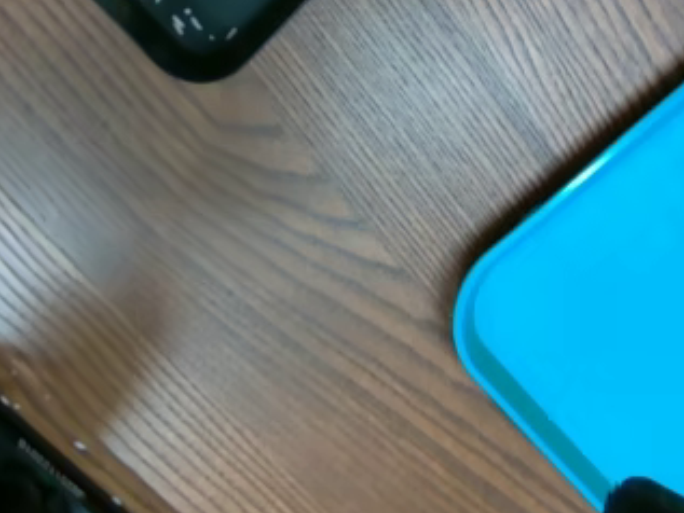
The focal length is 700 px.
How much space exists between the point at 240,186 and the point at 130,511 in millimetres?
201

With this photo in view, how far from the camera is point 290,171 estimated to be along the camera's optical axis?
1.104 ft

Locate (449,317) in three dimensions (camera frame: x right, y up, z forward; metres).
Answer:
(0.055, -0.032, 0.371)

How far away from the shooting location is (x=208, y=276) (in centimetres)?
34.9

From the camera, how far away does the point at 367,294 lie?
1.186 feet

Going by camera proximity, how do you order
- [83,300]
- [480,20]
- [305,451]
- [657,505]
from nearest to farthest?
[657,505] → [480,20] → [83,300] → [305,451]

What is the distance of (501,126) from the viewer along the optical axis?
0.341 meters

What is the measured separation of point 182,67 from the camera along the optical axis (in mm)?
313

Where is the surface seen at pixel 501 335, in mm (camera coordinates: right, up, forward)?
(82, -41, 373)

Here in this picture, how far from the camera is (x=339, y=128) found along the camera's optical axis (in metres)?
0.333

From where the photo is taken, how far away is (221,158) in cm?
33.1

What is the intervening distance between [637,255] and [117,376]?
0.275 meters

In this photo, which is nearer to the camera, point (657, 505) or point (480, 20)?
point (657, 505)

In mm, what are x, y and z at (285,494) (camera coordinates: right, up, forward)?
(-33, -136, 396)

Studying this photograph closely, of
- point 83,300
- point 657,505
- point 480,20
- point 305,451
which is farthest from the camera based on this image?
point 305,451

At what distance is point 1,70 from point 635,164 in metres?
0.303

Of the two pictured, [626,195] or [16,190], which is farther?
[626,195]

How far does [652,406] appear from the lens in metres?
0.398

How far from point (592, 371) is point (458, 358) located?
7.2 cm

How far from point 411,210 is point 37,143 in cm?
18.2

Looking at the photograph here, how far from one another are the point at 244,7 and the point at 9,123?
4.81 inches

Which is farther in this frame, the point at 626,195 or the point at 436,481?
the point at 436,481

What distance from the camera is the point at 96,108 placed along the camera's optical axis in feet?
1.039
